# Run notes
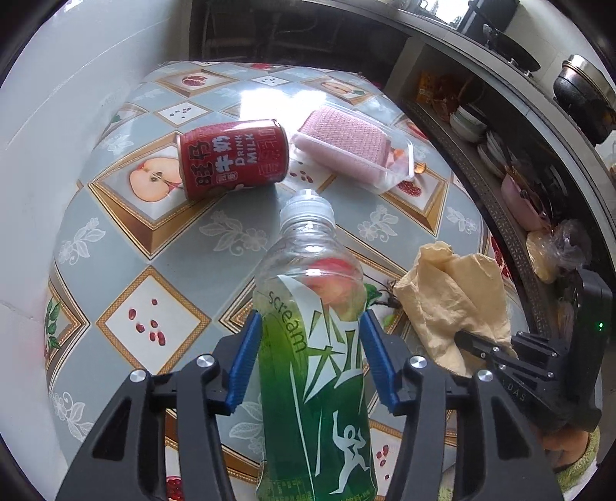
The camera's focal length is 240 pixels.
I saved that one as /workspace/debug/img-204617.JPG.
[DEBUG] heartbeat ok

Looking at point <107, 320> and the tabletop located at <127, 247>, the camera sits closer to point <107, 320>.
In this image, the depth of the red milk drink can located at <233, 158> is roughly 0.167 m.
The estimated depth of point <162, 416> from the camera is 0.060 m.
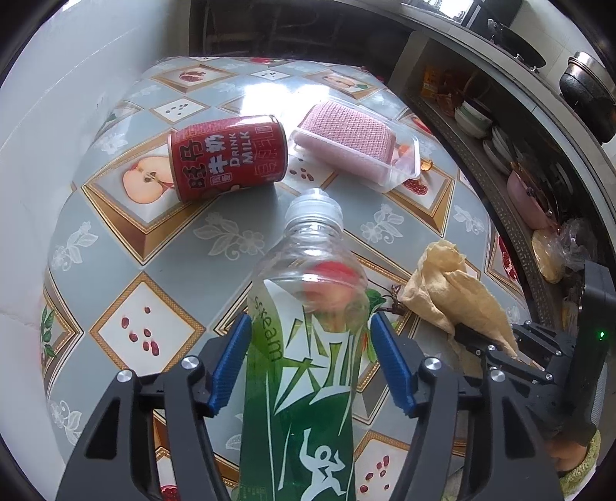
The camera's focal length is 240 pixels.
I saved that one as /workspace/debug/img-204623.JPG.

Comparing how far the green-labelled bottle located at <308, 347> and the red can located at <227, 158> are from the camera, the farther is the red can.
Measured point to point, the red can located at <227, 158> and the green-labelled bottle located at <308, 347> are 0.139 m apart.
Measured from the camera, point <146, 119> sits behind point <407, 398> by 0.154 m.
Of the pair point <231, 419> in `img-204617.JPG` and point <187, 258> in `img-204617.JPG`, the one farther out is point <187, 258> in `img-204617.JPG`.
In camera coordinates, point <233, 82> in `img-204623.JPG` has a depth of 0.314 m.
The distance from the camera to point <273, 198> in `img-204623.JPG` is 0.212 m.
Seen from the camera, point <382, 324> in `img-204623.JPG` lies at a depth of 0.108 m.
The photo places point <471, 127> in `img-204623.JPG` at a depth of 0.676 m.
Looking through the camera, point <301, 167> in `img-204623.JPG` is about 0.239 m away.
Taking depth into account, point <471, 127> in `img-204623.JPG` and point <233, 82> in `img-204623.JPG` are 0.899 m apart.
